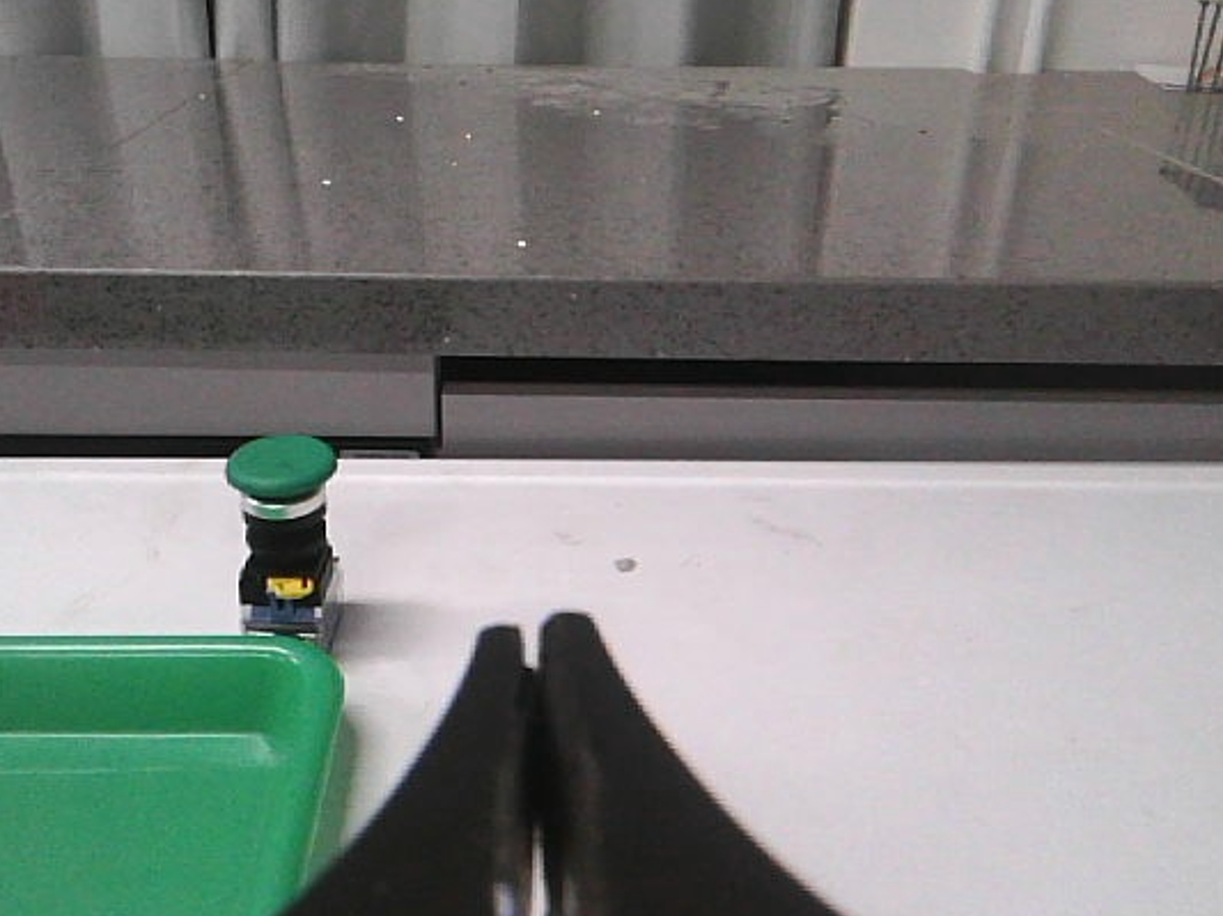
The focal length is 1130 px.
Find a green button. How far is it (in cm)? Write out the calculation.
Pixel: (285, 467)
Edge pixels: (228, 468), (333, 468)
Size in pixels = 333 − 228 = 105 px
Physical size ≈ 3.6 cm
Distance from the camera = focal length × physical size / size in pixels = 1130 × 3.6 / 105 = 38.7 cm
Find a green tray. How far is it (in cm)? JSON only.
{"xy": [24, 802], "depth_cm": 35.6}
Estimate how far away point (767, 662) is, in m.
0.42
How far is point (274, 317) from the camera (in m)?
0.52
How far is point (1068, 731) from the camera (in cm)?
39.1
